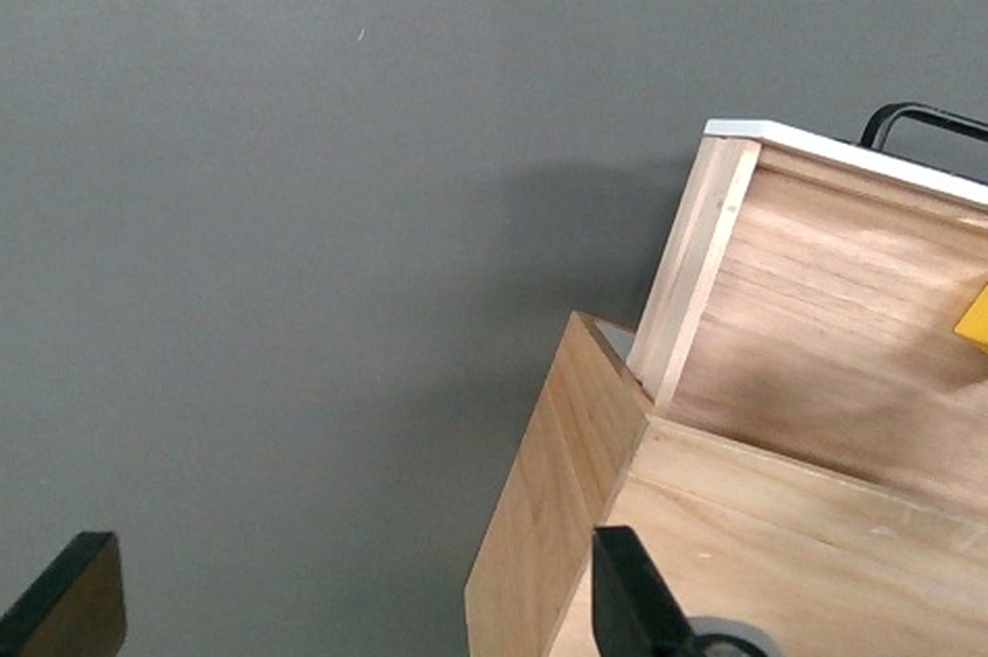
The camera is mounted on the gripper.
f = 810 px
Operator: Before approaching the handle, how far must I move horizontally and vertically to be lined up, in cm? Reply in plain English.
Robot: Aligning the claw with the handle in the end effector's frame takes 27.8cm to the right and 12.8cm up.
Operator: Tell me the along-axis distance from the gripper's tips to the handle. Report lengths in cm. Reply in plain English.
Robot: The approach depth from the fingertips to the handle is about 28.1cm.
